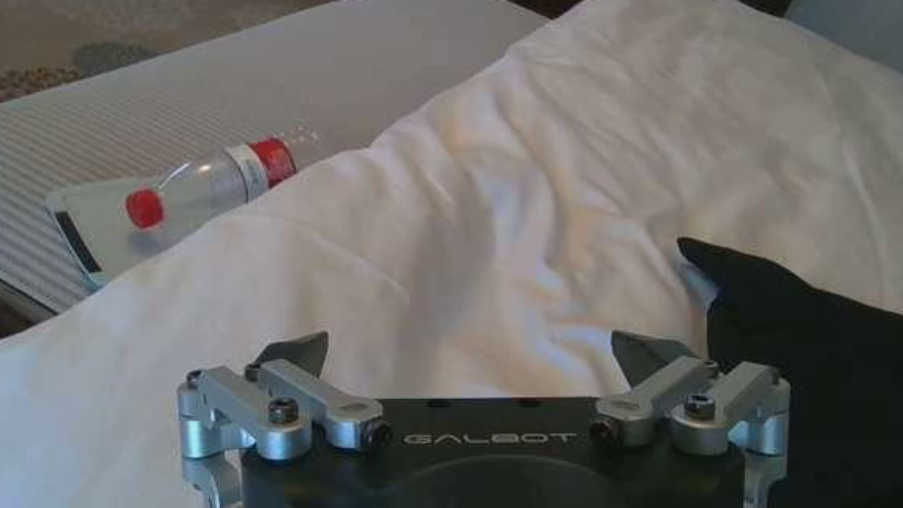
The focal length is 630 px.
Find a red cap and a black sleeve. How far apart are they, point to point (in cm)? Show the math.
Red cap: at (144, 208), depth ≈ 52.2 cm
Black sleeve: at (829, 352), depth ≈ 34.4 cm
Gap in the image plane ≈ 46.8 cm
Depth gap = 52.2 − 34.4 = 17.8 cm
Straight-line distance = √(gap in the image plane² + depth gap²) = √(46.8² + 17.8²) = 50.1 cm
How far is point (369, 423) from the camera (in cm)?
12.8
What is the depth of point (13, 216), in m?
0.522
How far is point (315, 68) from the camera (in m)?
0.923
